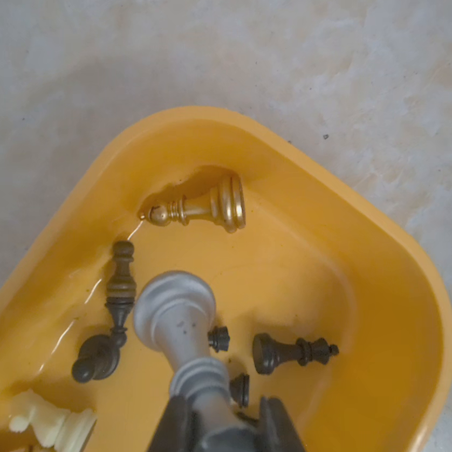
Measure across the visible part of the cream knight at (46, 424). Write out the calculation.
True size ≈ 4.0 cm
Edge pixels: (12, 410), (86, 442)
Size in pixels = sqrt((86 - 12)^2 + (442 - 410)^2) = 81 px
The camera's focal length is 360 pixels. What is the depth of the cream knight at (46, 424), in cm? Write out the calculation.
Distance = focal length * true size / size in pixels = 360 * 4.0 / 81 = 17.8 cm
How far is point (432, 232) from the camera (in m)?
0.215
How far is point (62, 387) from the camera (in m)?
0.188
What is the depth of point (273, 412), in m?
0.086
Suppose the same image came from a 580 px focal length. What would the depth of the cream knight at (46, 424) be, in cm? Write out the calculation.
Distance = focal length * true size / size in pixels = 580 * 4.0 / 81 = 28.6 cm
